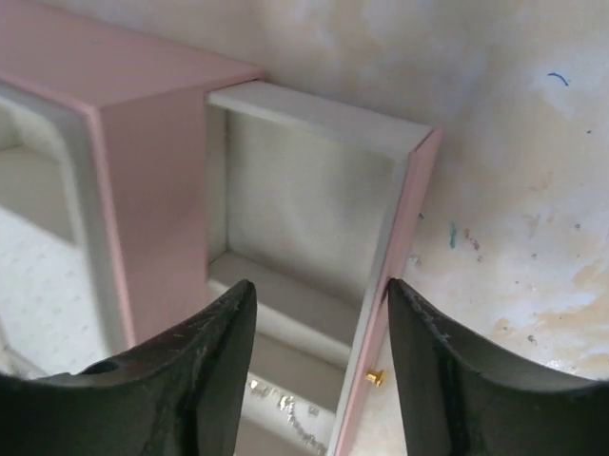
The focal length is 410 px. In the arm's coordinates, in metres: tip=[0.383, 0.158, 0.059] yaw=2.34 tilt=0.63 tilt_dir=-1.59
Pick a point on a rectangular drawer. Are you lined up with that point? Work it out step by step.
Rectangular drawer: pixel (320, 106)
Going straight down, the gripper lands at: (364, 244)
Offset right in the image ≈ -0.011 m
Offset up in the image ≈ 0.059 m
Image right, in the arm's axes = (cos(yaw), sin(yaw)) = (cos(2.34), sin(2.34)) = (-0.696, 0.718)
Image up, in the arm's axes = (-sin(yaw), cos(yaw)) = (-0.718, -0.696)
Move = offset right × image right + offset up × image up = -0.011 × (-0.696, 0.718) + 0.059 × (-0.718, -0.696) = (-0.035, -0.049) m
Goal = tip + move = (0.383, 0.158) + (-0.035, -0.049) = (0.348, 0.109) m
Length of the move = √((-0.035)² + (-0.049)²) = 0.060 m
Lined up (within 0.02 m)? 0.060 ≥ 0.02, so no
